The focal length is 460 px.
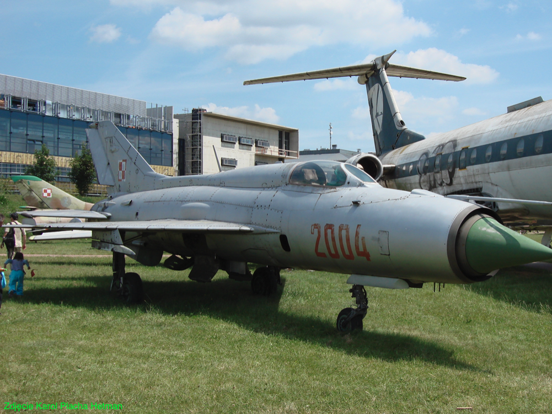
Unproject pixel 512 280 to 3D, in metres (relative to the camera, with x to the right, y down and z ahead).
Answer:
(6.12, 1.92, 11.84)

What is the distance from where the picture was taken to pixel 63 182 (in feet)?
163

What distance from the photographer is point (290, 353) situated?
6.00 meters

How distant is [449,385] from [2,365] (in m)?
5.08

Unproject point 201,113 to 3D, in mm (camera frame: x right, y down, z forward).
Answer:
(-9096, -11387, 55818)

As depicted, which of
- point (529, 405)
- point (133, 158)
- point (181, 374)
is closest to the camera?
point (529, 405)

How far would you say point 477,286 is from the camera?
11091 mm

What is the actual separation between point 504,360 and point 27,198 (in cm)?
2088

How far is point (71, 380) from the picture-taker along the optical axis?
4954mm

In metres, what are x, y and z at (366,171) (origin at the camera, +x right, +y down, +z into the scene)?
(2.45, -0.97, 12.35)

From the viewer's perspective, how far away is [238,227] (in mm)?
8266

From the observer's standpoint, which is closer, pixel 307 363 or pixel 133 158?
pixel 307 363

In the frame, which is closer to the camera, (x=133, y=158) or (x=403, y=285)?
(x=403, y=285)

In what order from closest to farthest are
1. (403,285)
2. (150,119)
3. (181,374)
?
(181,374) < (403,285) < (150,119)

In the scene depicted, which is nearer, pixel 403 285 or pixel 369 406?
pixel 369 406

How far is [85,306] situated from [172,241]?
214 centimetres

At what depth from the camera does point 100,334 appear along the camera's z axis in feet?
22.7

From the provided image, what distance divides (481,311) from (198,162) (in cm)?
5135

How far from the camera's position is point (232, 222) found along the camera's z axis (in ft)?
29.2

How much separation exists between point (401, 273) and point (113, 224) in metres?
5.77

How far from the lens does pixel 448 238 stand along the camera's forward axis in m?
5.67

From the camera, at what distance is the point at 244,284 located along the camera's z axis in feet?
39.3

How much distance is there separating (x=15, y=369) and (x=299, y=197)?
478 cm
